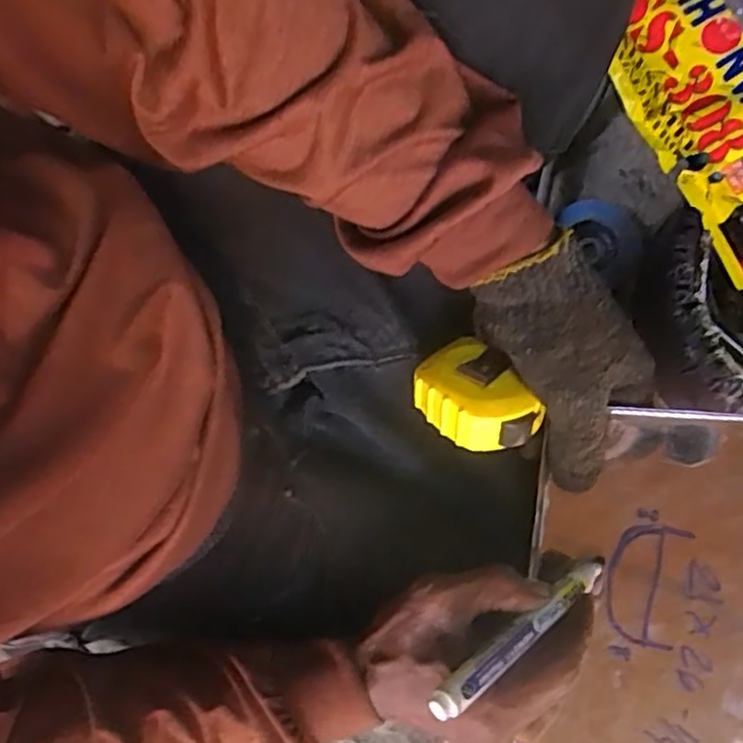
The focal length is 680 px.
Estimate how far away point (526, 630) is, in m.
0.34
